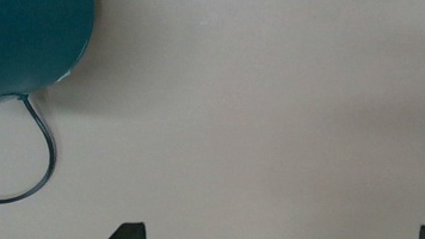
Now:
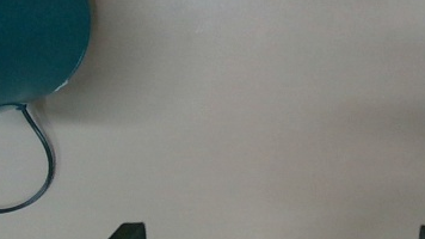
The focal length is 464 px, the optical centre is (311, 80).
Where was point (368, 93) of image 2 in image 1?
[373, 89]
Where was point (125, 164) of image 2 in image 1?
[127, 156]
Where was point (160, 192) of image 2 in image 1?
[162, 186]
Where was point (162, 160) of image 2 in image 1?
[165, 153]
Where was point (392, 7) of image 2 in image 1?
[399, 2]
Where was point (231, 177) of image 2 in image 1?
[233, 171]
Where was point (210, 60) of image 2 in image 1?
[215, 53]
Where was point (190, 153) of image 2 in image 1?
[193, 146]
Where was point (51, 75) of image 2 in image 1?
[54, 65]
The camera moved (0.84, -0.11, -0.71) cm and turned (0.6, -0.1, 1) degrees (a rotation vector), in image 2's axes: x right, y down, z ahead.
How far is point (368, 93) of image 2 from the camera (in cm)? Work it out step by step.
Match in image 1: (373, 89)
Lens distortion: small
Corrected for the turn = (373, 89) rotated by (-0.6, 0.1, -1) degrees = (374, 93)
Disparity in x = 374 - 368 = 6 px, too small to triangulate
Depth by eye ≈ 62.5 cm
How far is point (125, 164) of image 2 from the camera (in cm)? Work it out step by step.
Match in image 1: (127, 156)
Lens distortion: small
Corrected for the turn = (127, 156) rotated by (-0.6, 0.1, -1) degrees = (129, 164)
Disparity in x = 129 - 125 = 4 px, too small to triangulate
Depth by eye ≈ 64.4 cm
